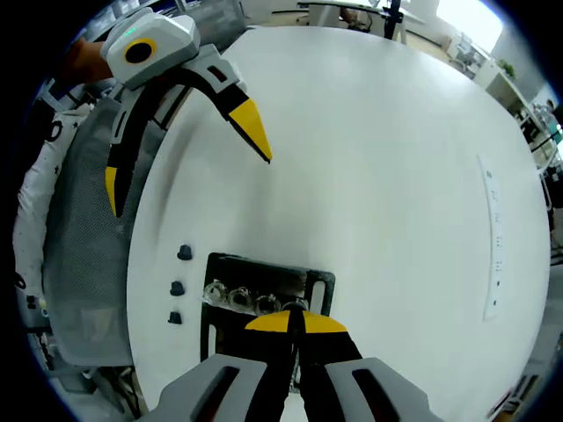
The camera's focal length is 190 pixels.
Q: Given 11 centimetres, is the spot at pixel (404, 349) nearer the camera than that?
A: nope
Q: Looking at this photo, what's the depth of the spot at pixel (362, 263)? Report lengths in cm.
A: 18.1 centimetres
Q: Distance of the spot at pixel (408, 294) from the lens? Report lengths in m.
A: 0.169 metres
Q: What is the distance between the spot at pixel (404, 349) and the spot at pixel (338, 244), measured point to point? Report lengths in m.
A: 0.159 metres
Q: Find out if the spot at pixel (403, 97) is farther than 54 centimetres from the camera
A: nope
